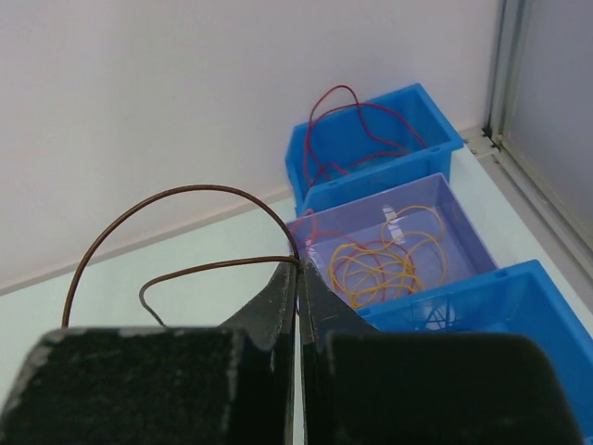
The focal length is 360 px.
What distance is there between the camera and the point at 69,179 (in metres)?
0.57

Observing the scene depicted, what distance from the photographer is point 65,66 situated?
0.45 metres

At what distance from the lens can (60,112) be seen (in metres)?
0.49

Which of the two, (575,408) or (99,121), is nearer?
(575,408)

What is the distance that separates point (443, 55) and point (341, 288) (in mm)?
370

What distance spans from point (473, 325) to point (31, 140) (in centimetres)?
63.9

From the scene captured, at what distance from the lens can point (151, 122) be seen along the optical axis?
1.723 ft

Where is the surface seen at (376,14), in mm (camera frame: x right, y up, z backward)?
(99, 274, -467)

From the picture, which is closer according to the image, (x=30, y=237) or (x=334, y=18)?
(x=334, y=18)

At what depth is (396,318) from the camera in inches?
14.50

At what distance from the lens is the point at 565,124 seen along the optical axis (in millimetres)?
462

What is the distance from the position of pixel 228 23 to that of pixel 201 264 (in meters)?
0.36

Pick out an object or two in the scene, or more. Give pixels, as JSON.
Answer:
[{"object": "dark red cable", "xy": [195, 188]}]

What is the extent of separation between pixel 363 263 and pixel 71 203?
49.6 cm

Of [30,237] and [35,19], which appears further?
[30,237]

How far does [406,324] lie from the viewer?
38.2 cm

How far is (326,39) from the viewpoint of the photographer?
1.577 feet

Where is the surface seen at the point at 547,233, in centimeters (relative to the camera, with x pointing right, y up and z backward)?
(33.7, -1.1, -49.0)
